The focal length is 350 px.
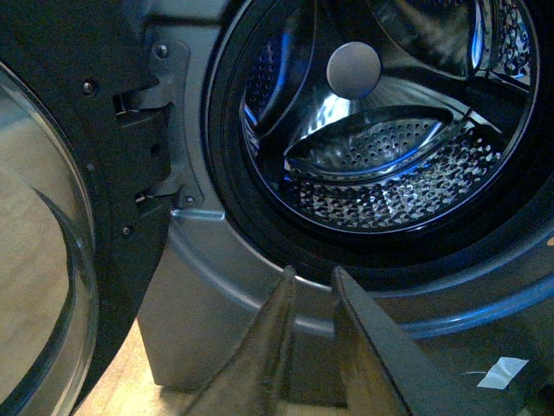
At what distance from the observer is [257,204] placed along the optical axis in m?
0.37

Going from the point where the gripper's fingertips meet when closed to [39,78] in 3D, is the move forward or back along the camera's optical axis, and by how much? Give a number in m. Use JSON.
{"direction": "forward", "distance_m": 0.086}

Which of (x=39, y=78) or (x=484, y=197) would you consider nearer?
(x=39, y=78)

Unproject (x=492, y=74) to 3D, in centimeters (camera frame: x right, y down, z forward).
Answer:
(39.9, -25.6, 63.1)

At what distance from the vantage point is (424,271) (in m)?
0.39

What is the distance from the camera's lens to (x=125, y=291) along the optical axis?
30.2cm

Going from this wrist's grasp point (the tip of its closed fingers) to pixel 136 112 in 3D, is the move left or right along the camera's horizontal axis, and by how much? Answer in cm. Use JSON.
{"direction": "left", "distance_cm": 12.0}

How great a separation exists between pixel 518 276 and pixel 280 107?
1.721 feet

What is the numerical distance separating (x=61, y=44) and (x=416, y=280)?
1.266ft

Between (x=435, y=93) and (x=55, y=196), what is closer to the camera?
(x=55, y=196)

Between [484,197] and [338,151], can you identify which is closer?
[484,197]

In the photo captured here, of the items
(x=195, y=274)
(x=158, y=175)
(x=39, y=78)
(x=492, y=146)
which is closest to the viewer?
(x=39, y=78)

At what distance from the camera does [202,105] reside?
29.7 cm

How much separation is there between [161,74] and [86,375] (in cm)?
25.0

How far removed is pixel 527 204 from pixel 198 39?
0.35 metres

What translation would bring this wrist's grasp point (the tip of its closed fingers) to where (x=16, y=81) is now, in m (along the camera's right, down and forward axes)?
(-0.145, -0.087, 0.076)

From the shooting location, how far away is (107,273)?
276 mm

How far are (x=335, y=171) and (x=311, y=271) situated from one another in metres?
0.43

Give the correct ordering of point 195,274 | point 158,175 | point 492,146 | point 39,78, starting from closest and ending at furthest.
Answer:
point 39,78, point 158,175, point 195,274, point 492,146

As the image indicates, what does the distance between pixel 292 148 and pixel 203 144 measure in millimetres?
471

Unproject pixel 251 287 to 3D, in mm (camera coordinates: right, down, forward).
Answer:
(-29, 87, 406)

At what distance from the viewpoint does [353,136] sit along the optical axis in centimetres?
75.5

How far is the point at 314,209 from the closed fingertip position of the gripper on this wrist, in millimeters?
632

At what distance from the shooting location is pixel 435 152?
2.417 feet

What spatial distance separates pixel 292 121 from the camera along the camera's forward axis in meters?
0.74

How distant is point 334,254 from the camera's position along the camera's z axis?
1.332 feet

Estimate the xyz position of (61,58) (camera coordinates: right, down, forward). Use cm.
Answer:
(-12.3, -8.9, 19.6)
